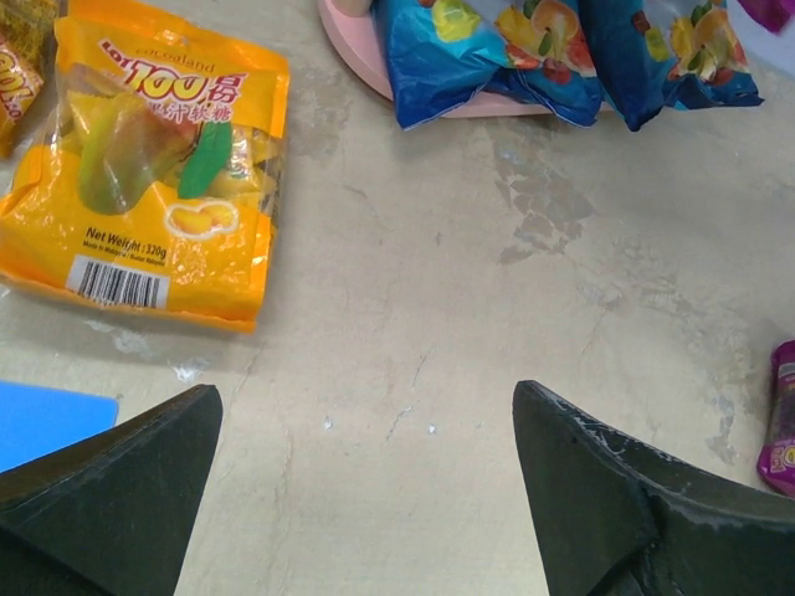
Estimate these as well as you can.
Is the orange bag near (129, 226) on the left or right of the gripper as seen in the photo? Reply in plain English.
In the photo, the orange bag near (129, 226) is found to the left of the gripper.
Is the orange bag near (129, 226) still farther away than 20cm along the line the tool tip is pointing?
no
